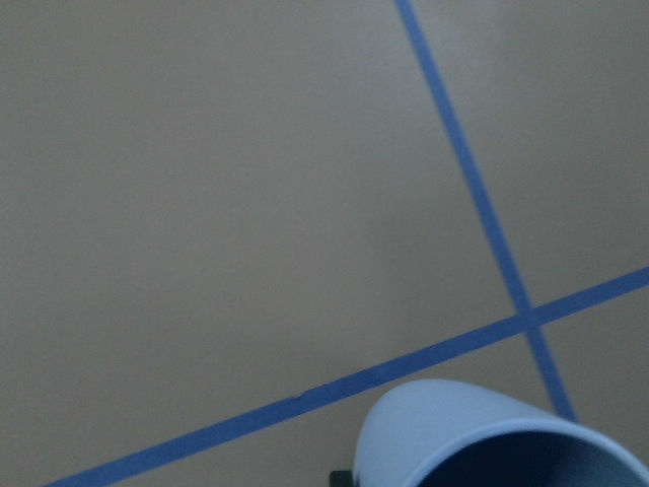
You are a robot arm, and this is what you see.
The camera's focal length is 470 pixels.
Q1. Nearer to camera: the spot at (218, 251), or the spot at (400, 18)?
A1. spot at (218, 251)

Q2. Quick one: depth of the spot at (31, 288), in cm? Just the number.
A2. 24.6

Q3. How far into the scene is the spot at (134, 38), counting from the camera, in cm? Just the number.
A3. 28.5

Q4. What depth does the camera see the spot at (279, 151) at, in cm? Just the number.
A4. 27.5

Q5. In this picture, how far from the camera is the spot at (287, 175), in cm? Just the number.
A5. 27.2

Q6. What's the distance to the spot at (573, 222) from the camera position, in cm? Just the number.
A6. 27.9

Q7. distance from the spot at (218, 251) to the spot at (31, 288), in cm? Just the number.
A7. 9.7

